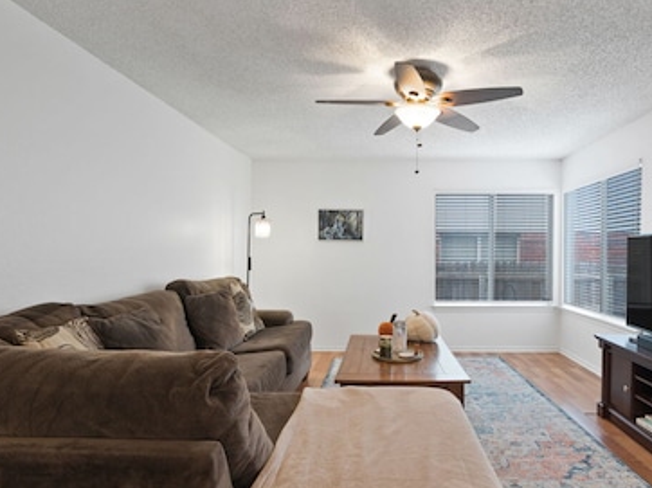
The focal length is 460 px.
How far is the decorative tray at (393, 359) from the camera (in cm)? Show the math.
Opposite edges: (371, 356), (422, 357)
True size ≈ 34.8 cm
Apparent size = √((422 - 371)² + (357 - 356)²) = 51 px
Depth = focal length · true size / apparent size = 460 · 34.8 / 51 = 313.9 cm
